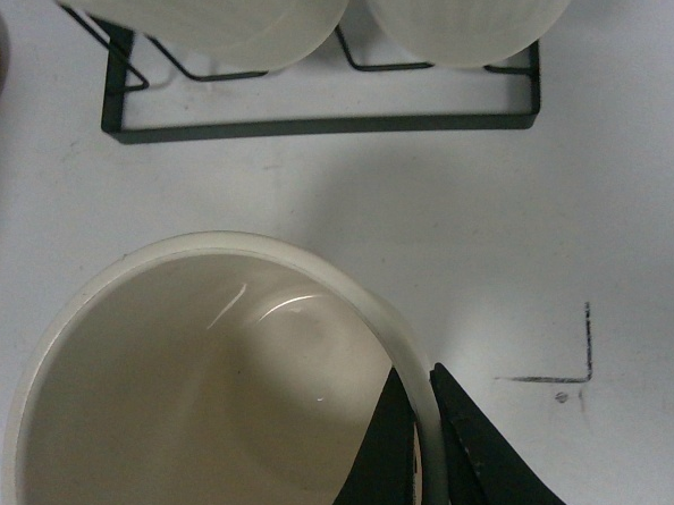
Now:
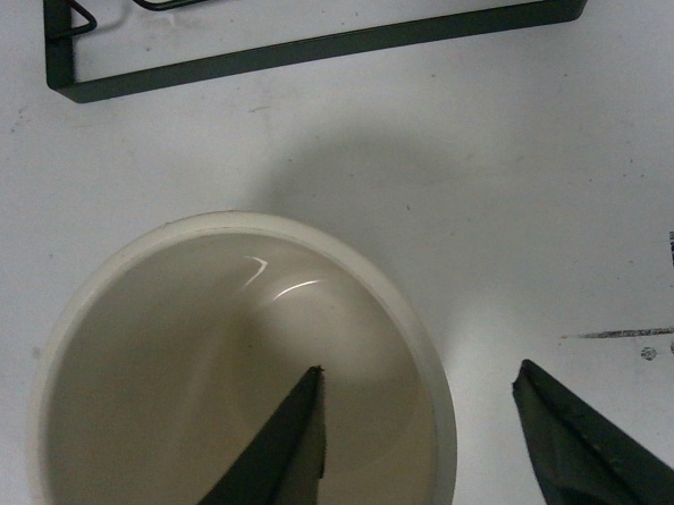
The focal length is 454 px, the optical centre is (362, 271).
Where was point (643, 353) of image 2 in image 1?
[557, 397]
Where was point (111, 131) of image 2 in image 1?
[146, 170]
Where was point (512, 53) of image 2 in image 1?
[477, 148]
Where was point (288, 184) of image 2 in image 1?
[288, 231]
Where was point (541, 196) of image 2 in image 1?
[489, 263]
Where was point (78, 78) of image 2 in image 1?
[125, 125]
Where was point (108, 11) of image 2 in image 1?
[156, 75]
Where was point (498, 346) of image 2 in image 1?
hidden
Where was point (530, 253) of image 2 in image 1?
[476, 308]
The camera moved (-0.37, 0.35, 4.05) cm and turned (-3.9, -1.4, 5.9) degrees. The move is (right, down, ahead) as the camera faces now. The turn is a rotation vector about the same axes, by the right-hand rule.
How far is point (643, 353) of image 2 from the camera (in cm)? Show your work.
In image 1: (557, 397)
Lens distortion: small
With the camera's turn undone = (557, 397) rotated by (3.9, 1.4, -5.9) degrees = (578, 344)
Disparity in x = 578 - 643 = -65 px
Pixels from centre = 578 - 362 = 216 px
Depth = (focal length · move right - pixels from centre · move ahead) / disparity = (454 · (-0.37) - 216 · 4.05) / (-65) = (-167.98 - 874.8) / (-65) = -1042.78 / (-65) = 16.0 cm
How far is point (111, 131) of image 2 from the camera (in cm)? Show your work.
In image 1: (146, 170)
Lens distortion: small
With the camera's turn undone = (146, 170) rotated by (3.9, 1.4, -5.9) degrees = (145, 161)
Disparity in x = 145 - 111 = 34 px
Pixels from centre = 145 - 362 = -217 px
Depth = (focal length · move right - pixels from centre · move ahead) / disparity = (454 · (-0.37) - (-217) · 4.05) / 34 = (-167.98 - (-878.85)) / 34 = 710.87 / 34 = 20.9 cm
